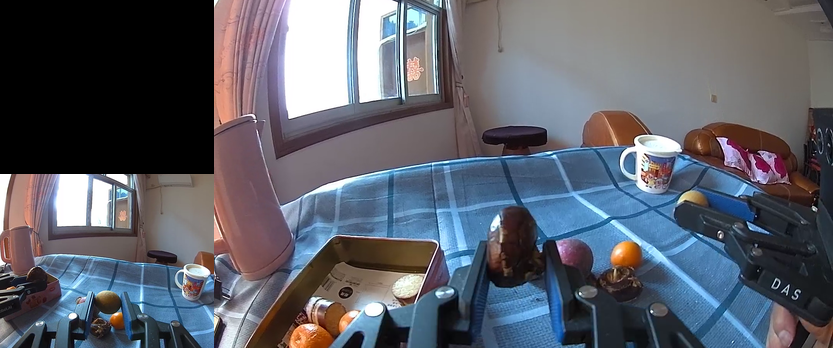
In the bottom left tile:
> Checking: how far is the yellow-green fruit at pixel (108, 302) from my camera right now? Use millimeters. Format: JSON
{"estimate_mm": 106}
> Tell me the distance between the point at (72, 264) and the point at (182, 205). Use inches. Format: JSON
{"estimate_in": 96.9}
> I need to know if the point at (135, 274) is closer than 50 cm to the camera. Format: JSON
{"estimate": true}
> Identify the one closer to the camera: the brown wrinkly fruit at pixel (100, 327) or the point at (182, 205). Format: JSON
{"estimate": "brown wrinkly fruit at pixel (100, 327)"}
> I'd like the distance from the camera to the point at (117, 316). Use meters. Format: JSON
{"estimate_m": 0.191}
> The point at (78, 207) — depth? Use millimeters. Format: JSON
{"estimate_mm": 1419}
